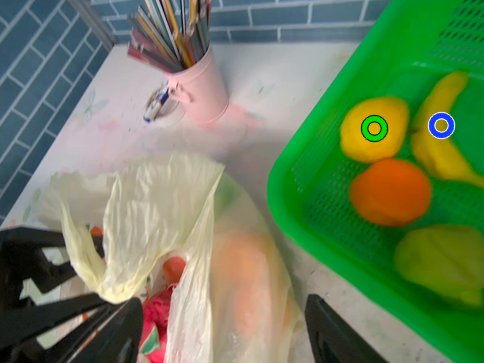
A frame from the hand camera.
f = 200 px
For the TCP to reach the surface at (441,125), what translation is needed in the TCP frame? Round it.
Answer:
28 centimeters to the right, 4 centimeters up and 20 centimeters forward to get there.
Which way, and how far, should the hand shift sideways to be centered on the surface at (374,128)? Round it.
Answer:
Looks like 18 centimeters to the right.
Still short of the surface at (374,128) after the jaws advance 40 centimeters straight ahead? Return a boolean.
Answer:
false
